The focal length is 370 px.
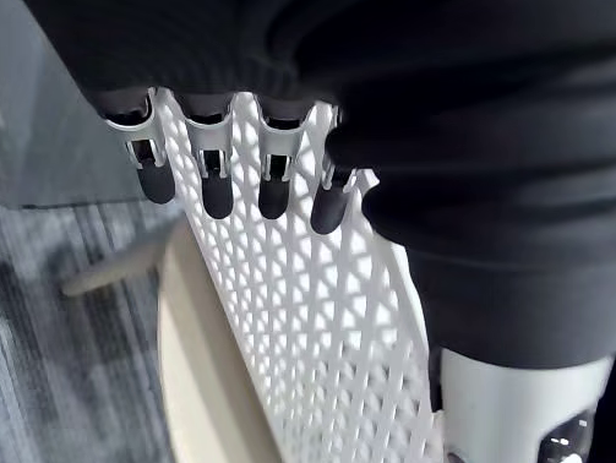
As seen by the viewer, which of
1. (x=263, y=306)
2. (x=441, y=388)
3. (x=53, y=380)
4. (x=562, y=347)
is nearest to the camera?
(x=562, y=347)

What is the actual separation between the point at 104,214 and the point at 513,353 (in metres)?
0.682

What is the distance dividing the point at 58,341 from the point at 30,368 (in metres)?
0.049

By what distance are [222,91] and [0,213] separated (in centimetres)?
62.1

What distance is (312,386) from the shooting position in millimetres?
204

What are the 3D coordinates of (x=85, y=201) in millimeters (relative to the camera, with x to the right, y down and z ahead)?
(-363, -48, 605)

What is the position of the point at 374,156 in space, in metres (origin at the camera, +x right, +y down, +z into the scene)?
(0.011, -0.012, 0.064)

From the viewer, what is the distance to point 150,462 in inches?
22.60

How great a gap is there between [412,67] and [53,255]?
657 mm

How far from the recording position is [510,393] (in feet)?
0.228

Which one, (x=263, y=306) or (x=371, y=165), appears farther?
(x=263, y=306)

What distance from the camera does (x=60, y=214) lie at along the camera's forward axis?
0.586 meters

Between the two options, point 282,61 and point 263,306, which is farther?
point 263,306

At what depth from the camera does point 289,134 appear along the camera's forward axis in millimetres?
129

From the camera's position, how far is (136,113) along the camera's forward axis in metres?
0.115

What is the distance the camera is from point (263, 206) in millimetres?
156

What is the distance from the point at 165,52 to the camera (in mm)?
73

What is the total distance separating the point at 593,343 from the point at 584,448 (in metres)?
0.028

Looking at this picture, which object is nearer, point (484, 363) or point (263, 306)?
point (484, 363)

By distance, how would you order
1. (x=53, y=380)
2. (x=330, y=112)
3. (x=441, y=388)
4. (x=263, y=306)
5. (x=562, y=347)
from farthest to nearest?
(x=53, y=380)
(x=263, y=306)
(x=330, y=112)
(x=441, y=388)
(x=562, y=347)

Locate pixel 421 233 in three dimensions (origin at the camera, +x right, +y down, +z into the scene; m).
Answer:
(0.019, 0.001, 0.064)

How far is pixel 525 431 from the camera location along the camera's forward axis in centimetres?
7.2

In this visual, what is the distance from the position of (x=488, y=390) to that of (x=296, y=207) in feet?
0.368
